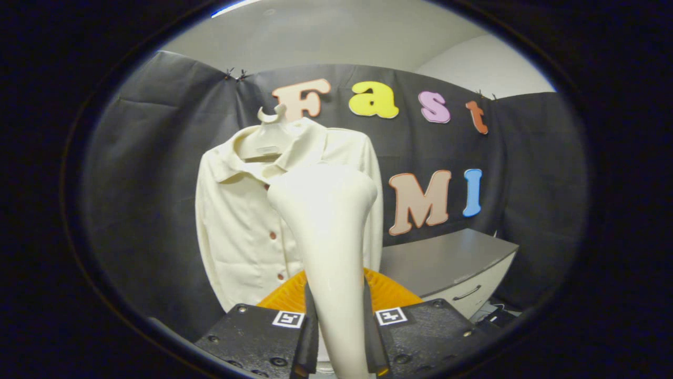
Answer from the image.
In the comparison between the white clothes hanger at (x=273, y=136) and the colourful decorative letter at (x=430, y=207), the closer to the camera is the white clothes hanger.
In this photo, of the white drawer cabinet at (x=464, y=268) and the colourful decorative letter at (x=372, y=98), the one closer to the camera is the white drawer cabinet.
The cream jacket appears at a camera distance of 29.2 cm.
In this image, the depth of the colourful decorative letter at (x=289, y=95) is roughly 63.7 cm.
